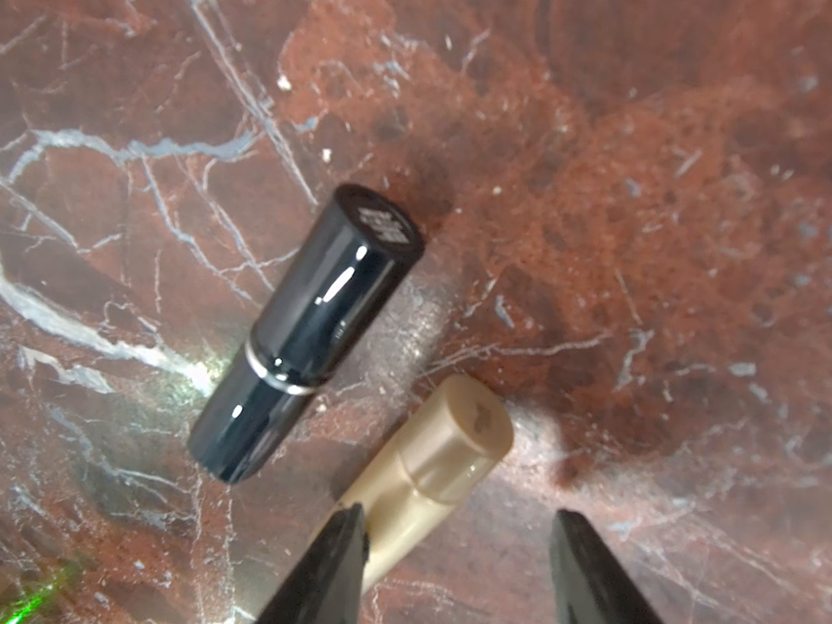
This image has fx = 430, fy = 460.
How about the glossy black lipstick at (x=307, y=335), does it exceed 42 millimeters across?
no
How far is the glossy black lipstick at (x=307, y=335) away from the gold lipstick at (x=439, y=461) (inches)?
1.5 inches
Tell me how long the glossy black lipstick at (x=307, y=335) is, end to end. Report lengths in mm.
74 millimeters
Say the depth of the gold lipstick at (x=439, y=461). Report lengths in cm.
9.3 centimeters
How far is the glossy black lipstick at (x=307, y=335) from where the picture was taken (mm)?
83 millimeters
